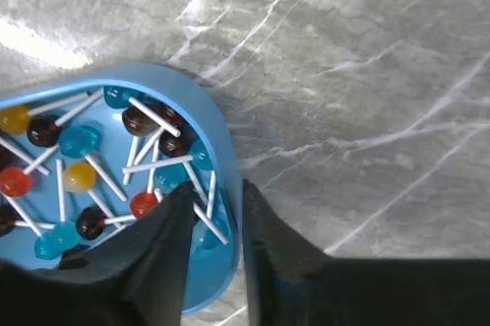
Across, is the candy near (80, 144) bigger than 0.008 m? yes
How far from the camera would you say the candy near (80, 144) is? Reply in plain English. Looking through the camera, the candy near (80, 144) is about 0.176 m away.
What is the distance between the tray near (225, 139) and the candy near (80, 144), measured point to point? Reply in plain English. From the tray near (225, 139) to the candy near (80, 144) it is 0.064 m.
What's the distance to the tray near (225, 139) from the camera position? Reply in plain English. The z-distance from the camera to the tray near (225, 139) is 0.168 m.
